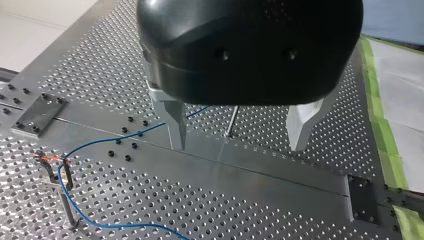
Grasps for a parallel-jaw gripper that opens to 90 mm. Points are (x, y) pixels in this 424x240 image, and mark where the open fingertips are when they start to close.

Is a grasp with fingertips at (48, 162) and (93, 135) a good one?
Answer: No

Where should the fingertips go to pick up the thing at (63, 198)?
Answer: [[47, 191], [80, 166]]

